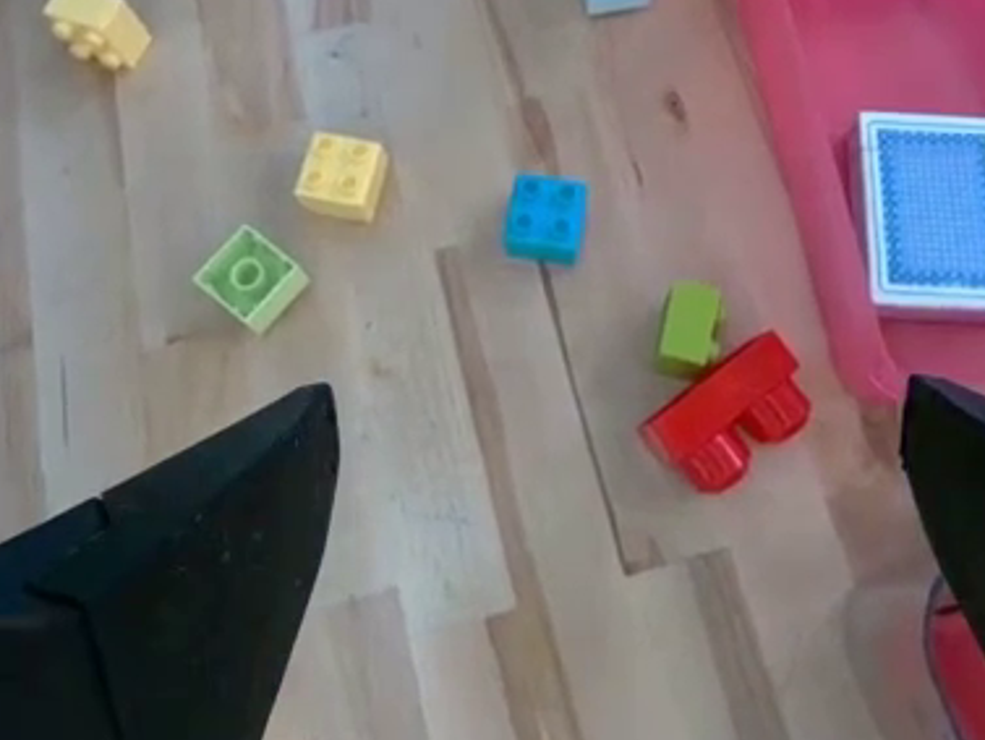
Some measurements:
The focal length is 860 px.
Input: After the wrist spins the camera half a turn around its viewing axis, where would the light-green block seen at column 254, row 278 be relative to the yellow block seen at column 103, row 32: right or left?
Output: Left.
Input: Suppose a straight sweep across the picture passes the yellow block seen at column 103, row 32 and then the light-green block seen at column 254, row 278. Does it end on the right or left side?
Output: Right.
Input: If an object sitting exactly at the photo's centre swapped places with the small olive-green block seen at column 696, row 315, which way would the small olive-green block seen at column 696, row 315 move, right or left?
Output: Left.
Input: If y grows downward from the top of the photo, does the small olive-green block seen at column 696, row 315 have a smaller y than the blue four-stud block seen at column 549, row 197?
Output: No.
